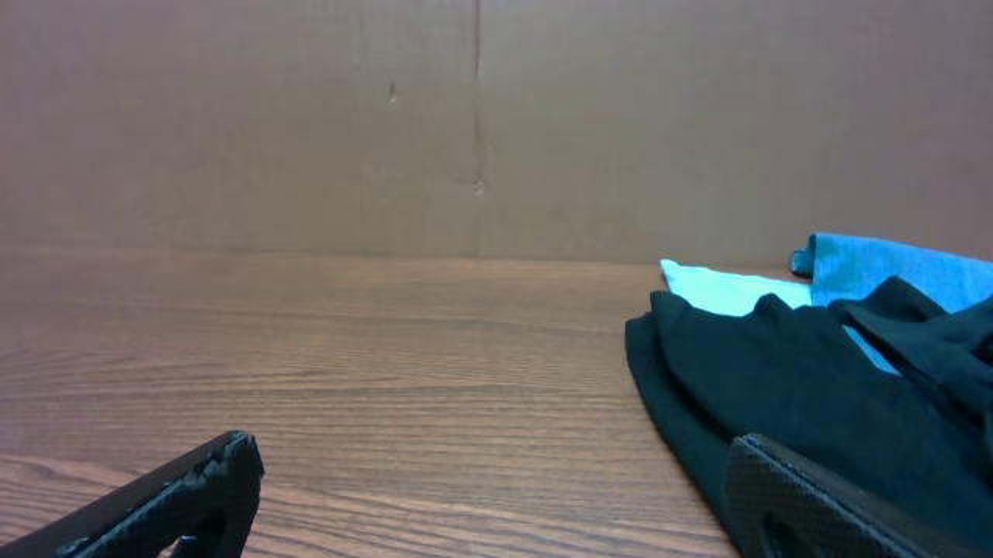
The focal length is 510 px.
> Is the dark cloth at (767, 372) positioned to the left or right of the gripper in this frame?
right
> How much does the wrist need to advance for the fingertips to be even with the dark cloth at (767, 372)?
9.3 in
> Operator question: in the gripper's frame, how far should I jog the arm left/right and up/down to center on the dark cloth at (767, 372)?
8.0 in to the right; 5.8 in down
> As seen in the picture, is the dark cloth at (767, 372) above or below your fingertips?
above
